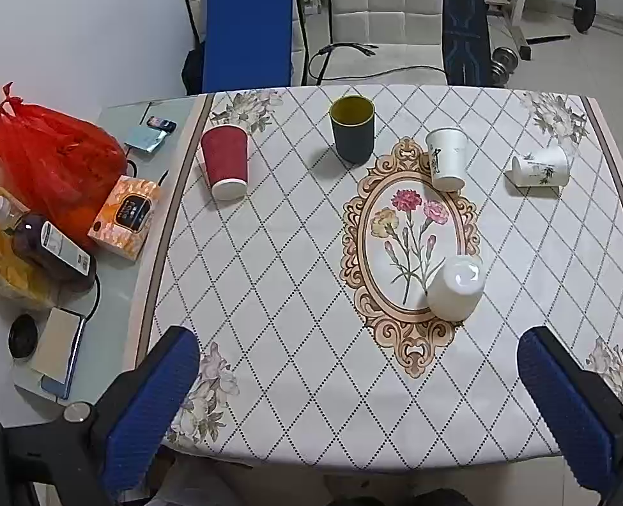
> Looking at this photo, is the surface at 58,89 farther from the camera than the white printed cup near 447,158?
yes
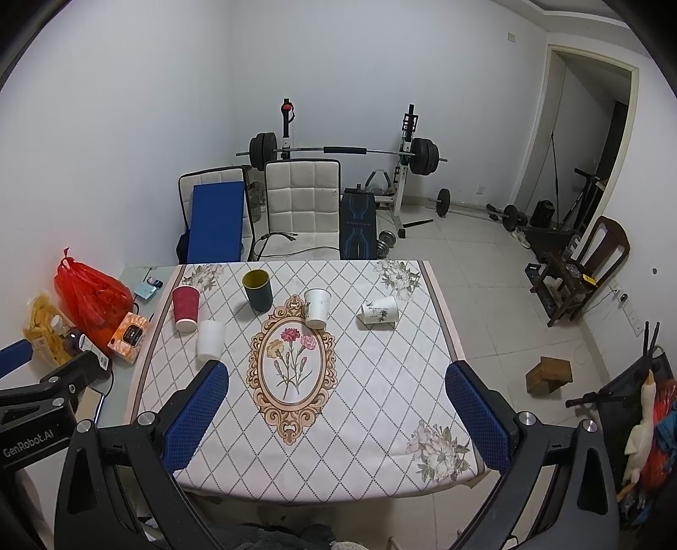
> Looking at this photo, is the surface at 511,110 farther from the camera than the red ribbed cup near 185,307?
yes
